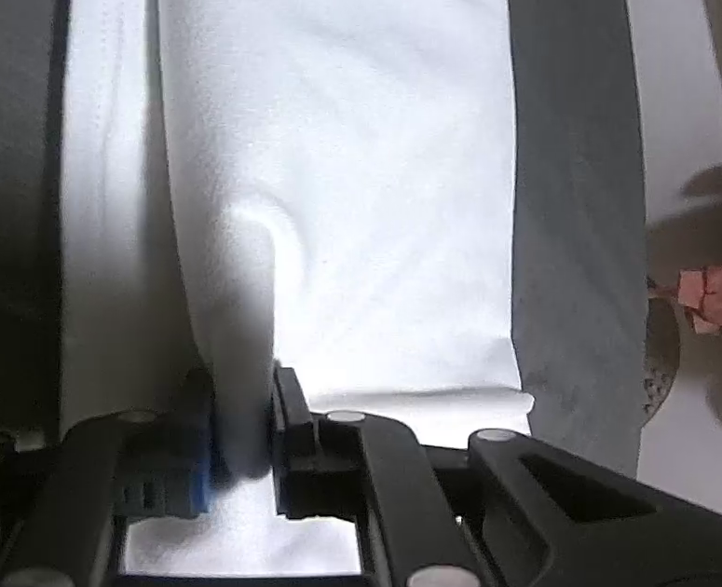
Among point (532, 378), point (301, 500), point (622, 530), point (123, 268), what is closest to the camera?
point (622, 530)

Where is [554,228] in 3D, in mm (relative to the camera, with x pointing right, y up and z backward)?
(116, 36, -403)

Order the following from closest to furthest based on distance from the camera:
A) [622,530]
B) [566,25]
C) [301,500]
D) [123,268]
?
[622,530], [301,500], [123,268], [566,25]

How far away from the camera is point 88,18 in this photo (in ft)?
0.44

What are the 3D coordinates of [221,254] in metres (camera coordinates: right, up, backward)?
(-0.027, 0.008, -0.135)

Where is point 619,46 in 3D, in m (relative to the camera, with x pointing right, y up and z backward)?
(0.278, 0.247, -0.661)

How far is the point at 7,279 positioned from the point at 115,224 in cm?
2.6

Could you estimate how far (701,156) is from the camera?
1.35 m

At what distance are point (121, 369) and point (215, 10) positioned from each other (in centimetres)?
7.9

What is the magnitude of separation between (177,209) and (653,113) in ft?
4.23

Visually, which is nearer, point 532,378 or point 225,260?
point 225,260

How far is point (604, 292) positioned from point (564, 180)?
12.0 cm

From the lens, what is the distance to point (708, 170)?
140.8 cm

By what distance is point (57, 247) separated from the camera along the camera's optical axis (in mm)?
129

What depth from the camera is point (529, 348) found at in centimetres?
35.6

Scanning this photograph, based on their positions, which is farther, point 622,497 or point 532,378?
point 532,378

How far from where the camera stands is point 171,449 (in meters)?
0.10

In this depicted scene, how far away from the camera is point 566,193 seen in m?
0.43

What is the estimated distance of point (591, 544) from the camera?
0.07 meters

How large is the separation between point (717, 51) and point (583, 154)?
29.68 inches

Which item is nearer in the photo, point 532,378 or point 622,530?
point 622,530

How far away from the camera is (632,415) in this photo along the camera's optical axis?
1.940ft

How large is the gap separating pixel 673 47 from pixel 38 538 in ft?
3.90
